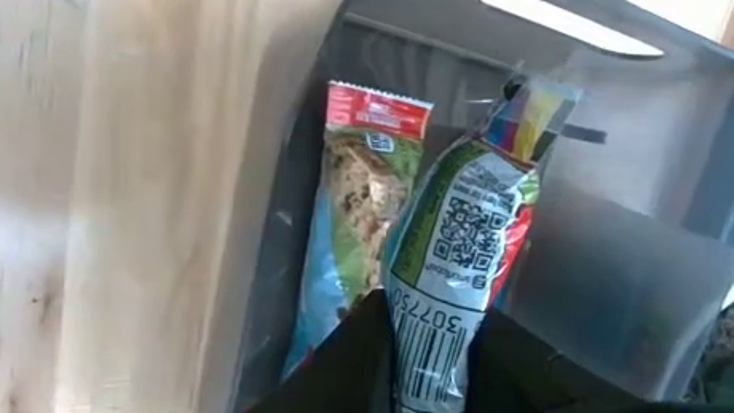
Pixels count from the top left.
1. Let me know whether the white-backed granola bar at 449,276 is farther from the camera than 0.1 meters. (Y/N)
N
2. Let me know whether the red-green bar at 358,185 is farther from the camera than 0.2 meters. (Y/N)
N
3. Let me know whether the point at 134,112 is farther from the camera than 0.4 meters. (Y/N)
N
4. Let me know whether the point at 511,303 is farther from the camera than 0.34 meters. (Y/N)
N
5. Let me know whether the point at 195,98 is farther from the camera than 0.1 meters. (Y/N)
Y
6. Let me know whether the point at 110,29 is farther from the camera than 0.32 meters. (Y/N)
N
